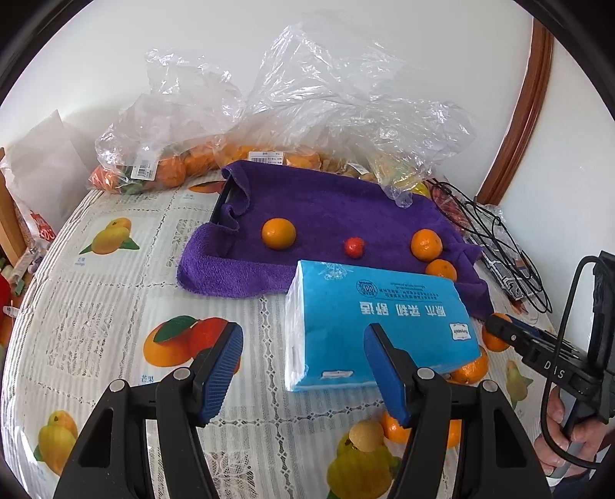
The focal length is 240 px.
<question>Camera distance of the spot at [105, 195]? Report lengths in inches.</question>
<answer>10.3 inches</answer>
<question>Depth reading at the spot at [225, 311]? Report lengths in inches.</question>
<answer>7.6 inches</answer>
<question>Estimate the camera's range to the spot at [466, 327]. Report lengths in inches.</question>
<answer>6.3 inches</answer>
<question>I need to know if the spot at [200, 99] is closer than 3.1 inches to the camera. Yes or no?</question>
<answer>no</answer>
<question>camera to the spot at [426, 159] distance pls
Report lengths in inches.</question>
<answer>10.3 inches</answer>
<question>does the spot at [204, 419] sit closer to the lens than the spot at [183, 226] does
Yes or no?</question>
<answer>yes</answer>
